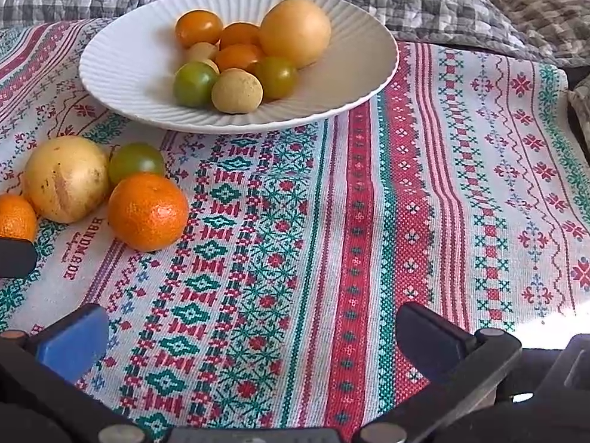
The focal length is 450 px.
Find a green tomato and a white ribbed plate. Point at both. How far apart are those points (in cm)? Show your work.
Green tomato: pixel (137, 156), depth ≈ 22.3 cm
White ribbed plate: pixel (130, 62), depth ≈ 29.5 cm
Offset in the image plane ≈ 8.0 cm
Depth offset = 29.5 − 22.3 = 7.2 cm
Distance = √(offset in the image plane² + depth offset²) = √(8.0² + 7.2²) = 10.8 cm
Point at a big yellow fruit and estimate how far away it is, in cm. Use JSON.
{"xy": [67, 173], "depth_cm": 20.9}
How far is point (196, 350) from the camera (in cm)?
17.1
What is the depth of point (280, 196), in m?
0.221
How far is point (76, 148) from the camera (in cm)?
21.8
